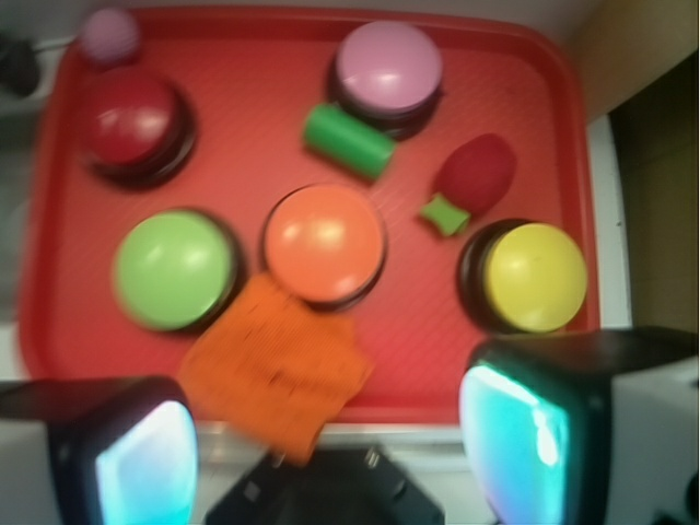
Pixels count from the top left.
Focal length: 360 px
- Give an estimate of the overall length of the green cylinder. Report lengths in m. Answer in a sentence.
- Judging from the image, the green cylinder is about 0.064 m long.
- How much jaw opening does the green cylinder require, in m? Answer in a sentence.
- The green cylinder measures 0.031 m across.
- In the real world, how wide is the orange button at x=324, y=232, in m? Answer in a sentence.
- The orange button at x=324, y=232 is roughly 0.077 m across.
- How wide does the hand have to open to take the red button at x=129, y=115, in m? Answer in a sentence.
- To grasp the red button at x=129, y=115, the gripper must open about 0.065 m.
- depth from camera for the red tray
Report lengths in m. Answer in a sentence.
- The camera is separated from the red tray by 0.274 m.
